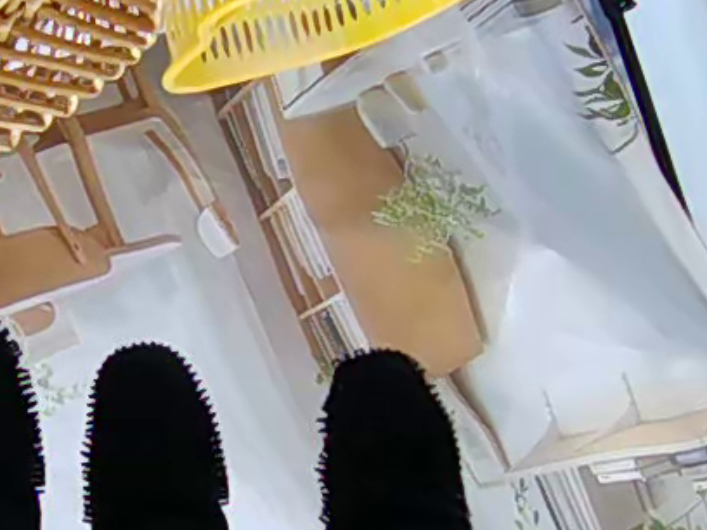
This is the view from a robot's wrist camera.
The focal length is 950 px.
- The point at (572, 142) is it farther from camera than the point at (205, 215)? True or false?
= true
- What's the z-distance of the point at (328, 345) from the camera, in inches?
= 40
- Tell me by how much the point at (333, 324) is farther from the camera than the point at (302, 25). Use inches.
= 24
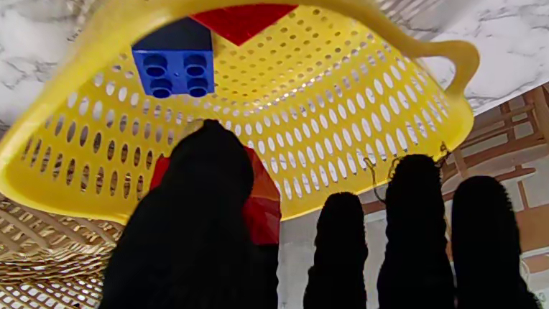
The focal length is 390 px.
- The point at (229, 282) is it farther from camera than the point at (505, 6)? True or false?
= false
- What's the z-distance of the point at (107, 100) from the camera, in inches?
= 8
